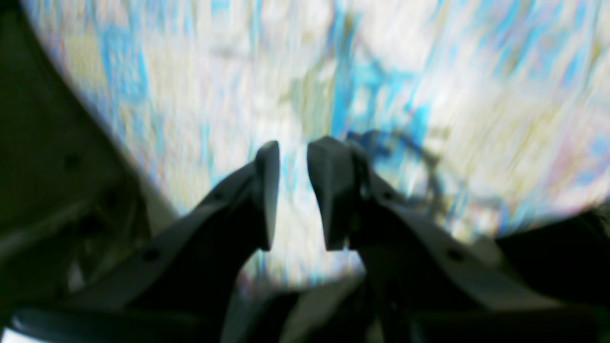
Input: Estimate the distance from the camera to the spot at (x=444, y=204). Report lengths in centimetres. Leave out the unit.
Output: 24.8
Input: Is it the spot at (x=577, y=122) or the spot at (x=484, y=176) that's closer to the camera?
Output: spot at (x=577, y=122)
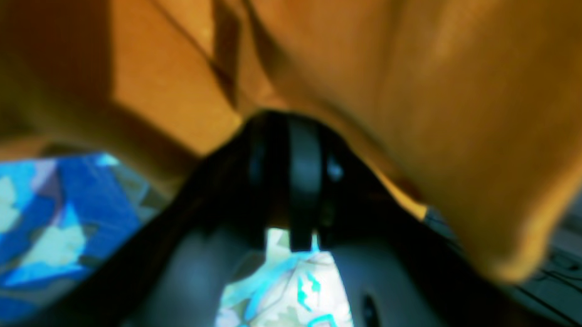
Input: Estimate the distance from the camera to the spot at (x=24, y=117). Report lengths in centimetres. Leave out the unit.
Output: 7.1
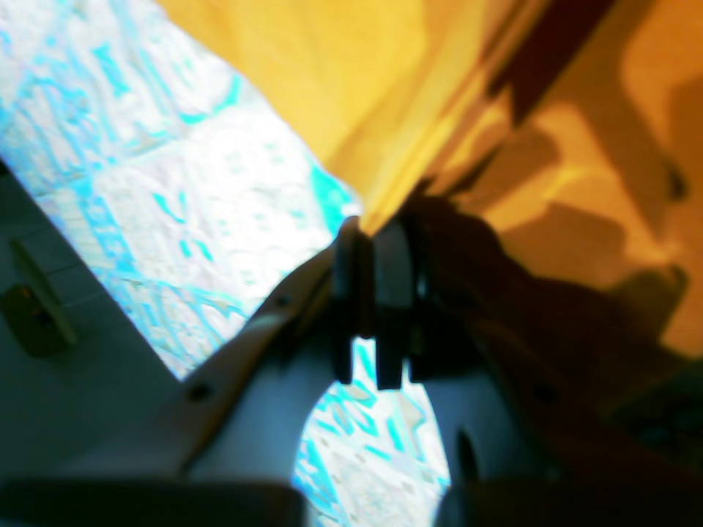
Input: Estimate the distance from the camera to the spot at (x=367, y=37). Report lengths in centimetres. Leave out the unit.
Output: 10.3
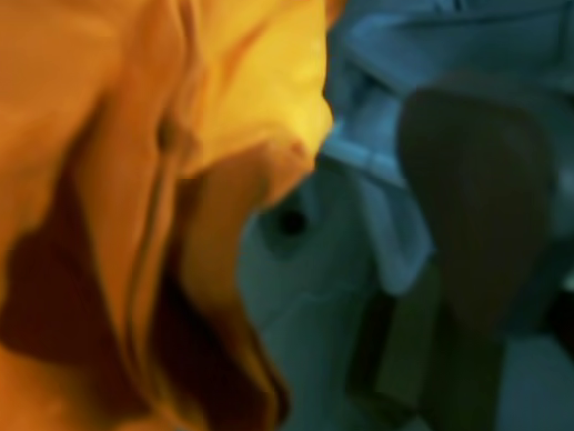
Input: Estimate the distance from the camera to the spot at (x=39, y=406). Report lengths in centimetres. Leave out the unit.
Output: 17.0
